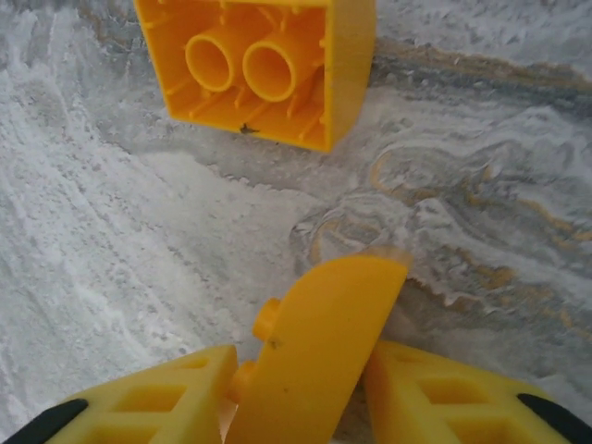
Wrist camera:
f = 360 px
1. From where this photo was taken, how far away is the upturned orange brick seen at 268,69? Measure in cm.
8.1
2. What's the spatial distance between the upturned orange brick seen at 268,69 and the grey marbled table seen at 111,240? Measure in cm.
8.6
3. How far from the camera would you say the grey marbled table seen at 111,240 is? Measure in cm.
12.7
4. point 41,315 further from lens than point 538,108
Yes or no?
Yes.
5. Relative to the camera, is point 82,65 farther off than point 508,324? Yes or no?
Yes.
